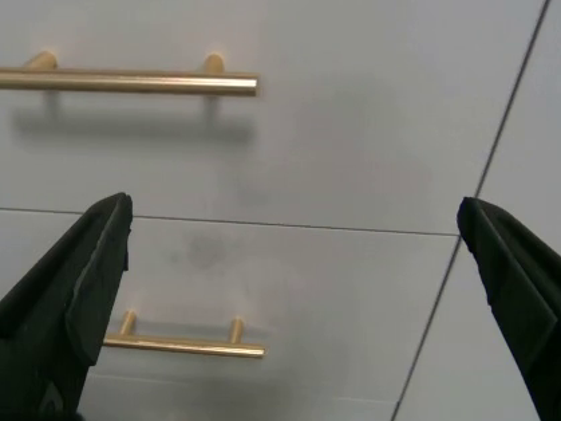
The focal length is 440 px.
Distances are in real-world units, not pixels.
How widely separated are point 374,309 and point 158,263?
0.652 feet

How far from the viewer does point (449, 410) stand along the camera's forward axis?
539 mm

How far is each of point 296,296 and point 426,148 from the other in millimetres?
179

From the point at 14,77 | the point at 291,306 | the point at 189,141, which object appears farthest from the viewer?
the point at 291,306

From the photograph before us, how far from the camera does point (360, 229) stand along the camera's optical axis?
33.8 cm

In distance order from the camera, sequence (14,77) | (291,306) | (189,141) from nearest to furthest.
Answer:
(14,77) → (189,141) → (291,306)

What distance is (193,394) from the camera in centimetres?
53.6

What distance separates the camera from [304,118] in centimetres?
27.5

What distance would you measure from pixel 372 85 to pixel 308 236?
5.15 inches

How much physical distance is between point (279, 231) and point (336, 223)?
45 millimetres

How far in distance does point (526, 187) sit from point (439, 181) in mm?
61

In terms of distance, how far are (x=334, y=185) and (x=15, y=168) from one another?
0.748ft

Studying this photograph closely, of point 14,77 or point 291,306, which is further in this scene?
point 291,306

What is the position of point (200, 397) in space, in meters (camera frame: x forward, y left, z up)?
(0.538, 0.101, -0.234)

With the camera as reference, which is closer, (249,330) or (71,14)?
(71,14)

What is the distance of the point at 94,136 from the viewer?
0.942 feet

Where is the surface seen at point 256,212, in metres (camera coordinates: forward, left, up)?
(0.329, 0.018, -0.002)

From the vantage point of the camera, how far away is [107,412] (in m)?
0.588

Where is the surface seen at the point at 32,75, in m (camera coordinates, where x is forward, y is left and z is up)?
(0.225, 0.130, 0.071)

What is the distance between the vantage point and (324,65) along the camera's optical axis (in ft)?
0.825

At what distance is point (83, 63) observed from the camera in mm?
252

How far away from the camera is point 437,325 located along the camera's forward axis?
0.417 metres
